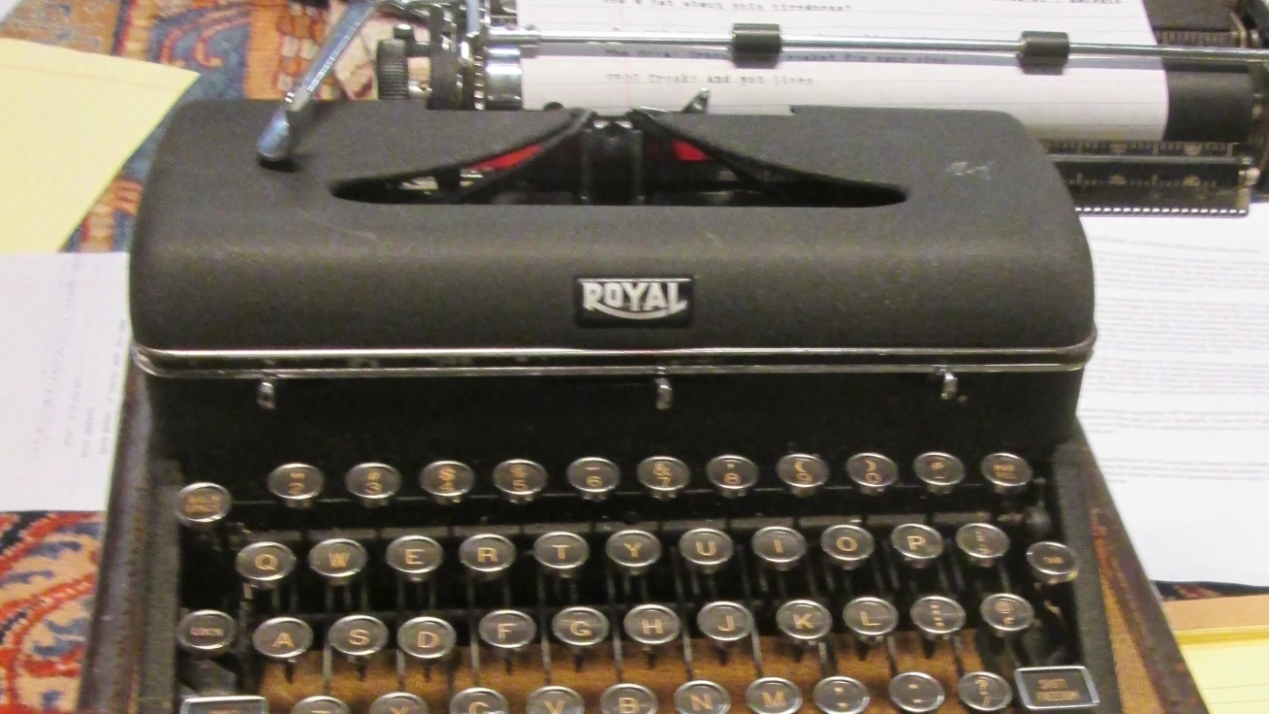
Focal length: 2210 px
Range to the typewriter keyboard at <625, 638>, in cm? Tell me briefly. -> About 63 cm.
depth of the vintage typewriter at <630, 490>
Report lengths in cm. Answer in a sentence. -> The depth is 64 cm.
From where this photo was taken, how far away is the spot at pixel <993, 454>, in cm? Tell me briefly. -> About 66 cm.
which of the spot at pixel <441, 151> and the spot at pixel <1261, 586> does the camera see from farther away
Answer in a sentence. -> It would be the spot at pixel <1261, 586>.
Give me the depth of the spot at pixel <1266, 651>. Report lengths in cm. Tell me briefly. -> Estimated at 82 cm.
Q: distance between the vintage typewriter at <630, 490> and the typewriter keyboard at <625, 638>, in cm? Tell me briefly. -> roughly 5 cm
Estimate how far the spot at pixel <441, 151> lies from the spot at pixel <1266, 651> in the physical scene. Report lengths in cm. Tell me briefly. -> Around 36 cm, point to point.
